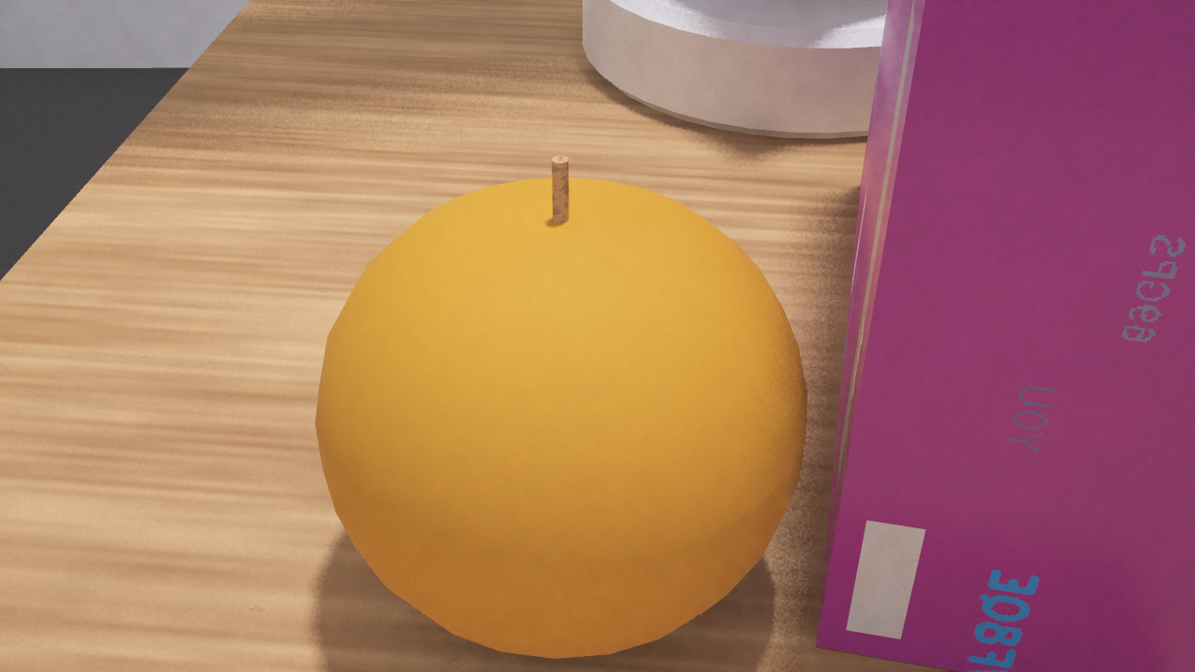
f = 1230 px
Measured from the camera, the spot at (574, 647) is 7 inches away.
The camera is separated from the spot at (428, 197) by 14 inches.
Of the spot at (976, 165) and the spot at (871, 265), the more distant from the viewpoint is the spot at (871, 265).
The distance between the lens and the spot at (49, 471) is 10 inches.
The distance separating the spot at (49, 471) and the spot at (1049, 636) is roughly 8 inches.
The spot at (1049, 636) appears at a camera distance of 8 inches.
The spot at (100, 88) and the spot at (976, 165) sit about 108 inches from each other.
The spot at (100, 88) appears at a camera distance of 103 inches.
